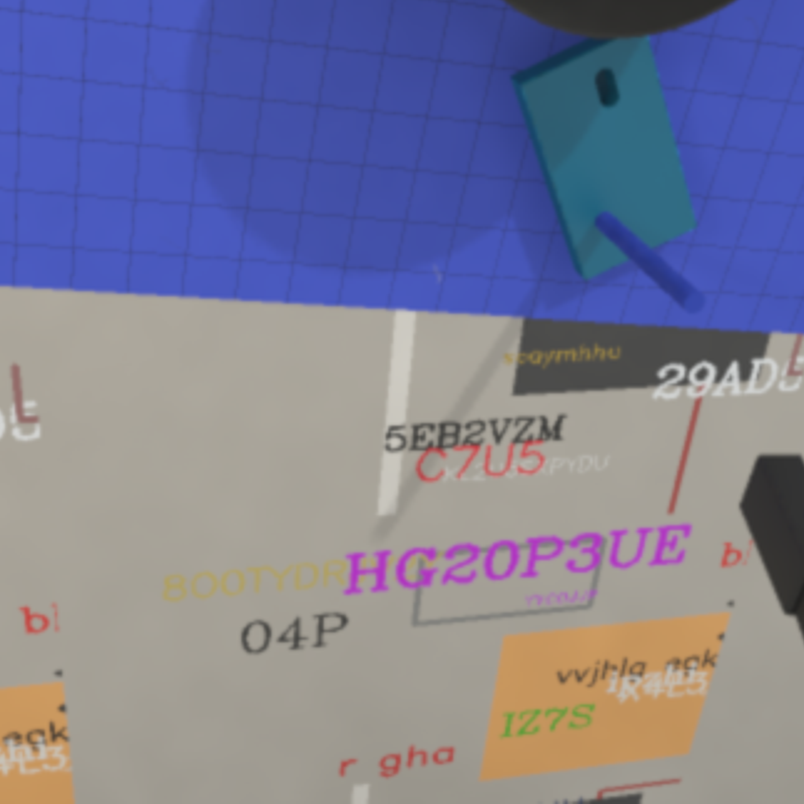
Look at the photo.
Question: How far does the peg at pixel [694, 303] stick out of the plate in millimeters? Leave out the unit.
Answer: 52

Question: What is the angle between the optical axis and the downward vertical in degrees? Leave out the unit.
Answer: 35

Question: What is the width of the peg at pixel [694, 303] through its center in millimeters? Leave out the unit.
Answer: 5

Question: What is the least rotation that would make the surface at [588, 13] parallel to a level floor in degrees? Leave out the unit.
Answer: 83

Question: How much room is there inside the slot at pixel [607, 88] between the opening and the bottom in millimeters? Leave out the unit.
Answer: 7

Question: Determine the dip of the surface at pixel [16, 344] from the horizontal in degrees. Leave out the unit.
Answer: 0

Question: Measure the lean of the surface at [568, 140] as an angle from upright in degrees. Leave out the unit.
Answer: 90

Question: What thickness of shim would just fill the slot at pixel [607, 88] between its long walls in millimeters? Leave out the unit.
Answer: 5

